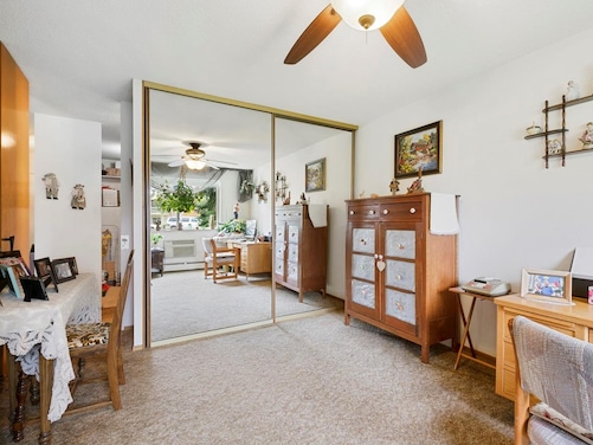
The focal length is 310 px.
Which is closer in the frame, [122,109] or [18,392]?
[18,392]

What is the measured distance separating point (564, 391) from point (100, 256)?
3.94 m

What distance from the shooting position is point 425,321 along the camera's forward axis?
2.59 metres

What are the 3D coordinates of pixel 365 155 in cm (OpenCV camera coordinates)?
(92, -88, 403)

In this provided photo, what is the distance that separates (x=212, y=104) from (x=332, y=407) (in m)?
2.95

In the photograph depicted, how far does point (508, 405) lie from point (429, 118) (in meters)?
2.50

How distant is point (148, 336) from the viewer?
119 inches

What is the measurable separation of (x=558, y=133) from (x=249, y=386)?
2840mm

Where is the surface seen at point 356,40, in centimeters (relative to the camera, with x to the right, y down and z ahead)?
(43, -127, 213)

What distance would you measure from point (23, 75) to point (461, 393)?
4.32 metres

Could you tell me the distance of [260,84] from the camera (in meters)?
2.94

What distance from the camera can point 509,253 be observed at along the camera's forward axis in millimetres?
2388

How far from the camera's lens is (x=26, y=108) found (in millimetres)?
2984

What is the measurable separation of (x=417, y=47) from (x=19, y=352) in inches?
101

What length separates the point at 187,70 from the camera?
2.71 m

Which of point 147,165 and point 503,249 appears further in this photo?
point 147,165

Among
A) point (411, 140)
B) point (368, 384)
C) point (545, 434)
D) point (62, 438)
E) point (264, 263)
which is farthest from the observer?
point (264, 263)

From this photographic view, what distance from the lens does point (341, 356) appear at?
8.94 feet

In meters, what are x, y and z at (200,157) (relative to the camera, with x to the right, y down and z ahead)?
(-1.08, -0.75, 3.69)

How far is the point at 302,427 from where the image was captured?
6.00ft

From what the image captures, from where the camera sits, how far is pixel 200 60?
253 centimetres

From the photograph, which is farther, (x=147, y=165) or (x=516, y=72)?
(x=147, y=165)

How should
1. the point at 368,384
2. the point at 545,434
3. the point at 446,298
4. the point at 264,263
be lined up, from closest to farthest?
1. the point at 545,434
2. the point at 368,384
3. the point at 446,298
4. the point at 264,263
